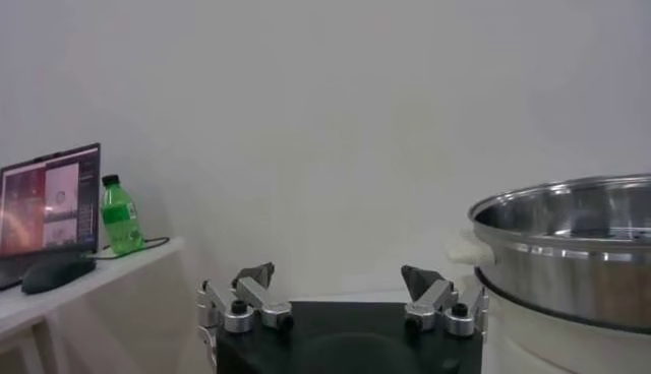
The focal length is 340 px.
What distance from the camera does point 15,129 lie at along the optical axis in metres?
0.992

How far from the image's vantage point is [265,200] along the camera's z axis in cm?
81.6

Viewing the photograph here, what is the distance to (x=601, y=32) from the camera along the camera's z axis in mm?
579

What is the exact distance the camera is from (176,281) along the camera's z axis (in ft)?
3.071

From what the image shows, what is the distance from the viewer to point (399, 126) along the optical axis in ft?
2.309

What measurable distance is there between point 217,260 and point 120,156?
39.1 cm

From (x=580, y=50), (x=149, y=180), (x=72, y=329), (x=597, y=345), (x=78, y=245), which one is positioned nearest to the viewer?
(x=597, y=345)

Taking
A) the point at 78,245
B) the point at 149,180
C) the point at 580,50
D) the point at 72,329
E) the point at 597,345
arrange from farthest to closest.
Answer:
the point at 72,329 → the point at 149,180 → the point at 78,245 → the point at 580,50 → the point at 597,345

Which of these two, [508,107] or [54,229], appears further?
[54,229]

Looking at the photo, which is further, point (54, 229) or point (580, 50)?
point (54, 229)

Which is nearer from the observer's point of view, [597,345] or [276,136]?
[597,345]

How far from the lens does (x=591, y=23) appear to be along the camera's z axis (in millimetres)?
582

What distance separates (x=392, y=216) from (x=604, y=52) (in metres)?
0.485

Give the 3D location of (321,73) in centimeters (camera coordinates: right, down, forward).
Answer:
(-1.1, -25.0, 72.7)

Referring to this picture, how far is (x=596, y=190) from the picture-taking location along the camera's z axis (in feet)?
1.482

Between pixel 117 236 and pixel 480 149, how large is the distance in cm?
76.9

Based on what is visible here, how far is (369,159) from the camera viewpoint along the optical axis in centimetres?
73.2

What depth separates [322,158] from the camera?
76.0cm

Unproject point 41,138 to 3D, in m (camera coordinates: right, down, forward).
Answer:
(-0.840, -0.147, 0.971)

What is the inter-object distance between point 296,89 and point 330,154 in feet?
0.537

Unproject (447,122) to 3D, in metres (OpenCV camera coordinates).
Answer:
(0.243, -0.134, 0.677)

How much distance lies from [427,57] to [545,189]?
0.346 meters

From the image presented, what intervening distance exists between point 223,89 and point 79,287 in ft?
1.625
